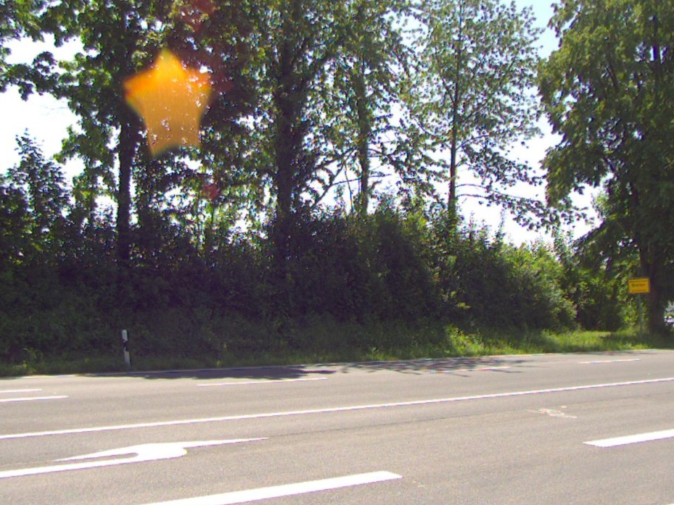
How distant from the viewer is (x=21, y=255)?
60.6 ft

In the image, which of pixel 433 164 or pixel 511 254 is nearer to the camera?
pixel 433 164

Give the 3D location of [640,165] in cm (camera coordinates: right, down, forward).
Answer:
(1329, -362, 3492)

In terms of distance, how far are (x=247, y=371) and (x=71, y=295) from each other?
25.5ft

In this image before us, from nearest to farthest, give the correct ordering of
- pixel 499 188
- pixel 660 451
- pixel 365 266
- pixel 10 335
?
pixel 660 451 → pixel 10 335 → pixel 365 266 → pixel 499 188

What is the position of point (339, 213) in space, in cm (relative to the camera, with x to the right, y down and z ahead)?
(0, -145, 2839)

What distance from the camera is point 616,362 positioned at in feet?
60.4

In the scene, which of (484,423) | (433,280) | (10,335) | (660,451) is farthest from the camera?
(433,280)

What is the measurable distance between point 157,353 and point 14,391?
7174 mm

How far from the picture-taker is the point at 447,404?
418 inches

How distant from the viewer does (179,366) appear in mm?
15739

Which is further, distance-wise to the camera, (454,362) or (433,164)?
(433,164)

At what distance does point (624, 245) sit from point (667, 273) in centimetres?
717

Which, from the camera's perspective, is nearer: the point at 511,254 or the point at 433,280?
the point at 433,280

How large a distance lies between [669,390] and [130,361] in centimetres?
1088

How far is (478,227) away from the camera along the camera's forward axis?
111 ft

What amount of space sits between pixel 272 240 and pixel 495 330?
10839 millimetres

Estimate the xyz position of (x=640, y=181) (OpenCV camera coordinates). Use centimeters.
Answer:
(1321, -294, 3478)

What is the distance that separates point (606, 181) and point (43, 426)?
120ft

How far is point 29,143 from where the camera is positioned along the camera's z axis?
2006cm

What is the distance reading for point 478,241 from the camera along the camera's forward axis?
34413 mm

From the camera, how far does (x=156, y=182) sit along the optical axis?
73.6ft

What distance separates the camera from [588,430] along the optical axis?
29.5ft
